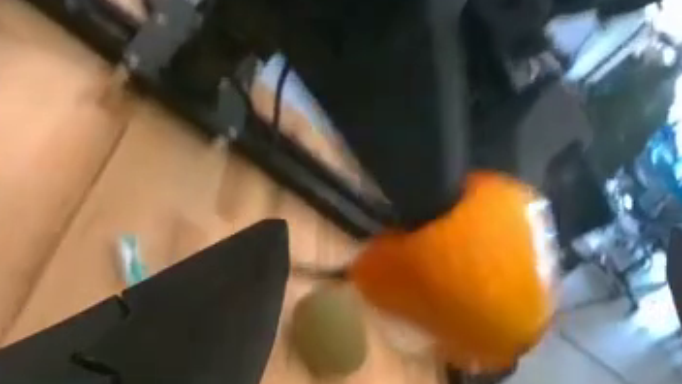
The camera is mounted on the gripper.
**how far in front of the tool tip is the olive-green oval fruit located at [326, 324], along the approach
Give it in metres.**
roughly 0.305 metres

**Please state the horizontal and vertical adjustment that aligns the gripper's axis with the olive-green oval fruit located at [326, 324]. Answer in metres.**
0.092 metres left and 0.249 metres down

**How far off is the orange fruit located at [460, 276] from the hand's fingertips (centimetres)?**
roughly 1.5 centimetres

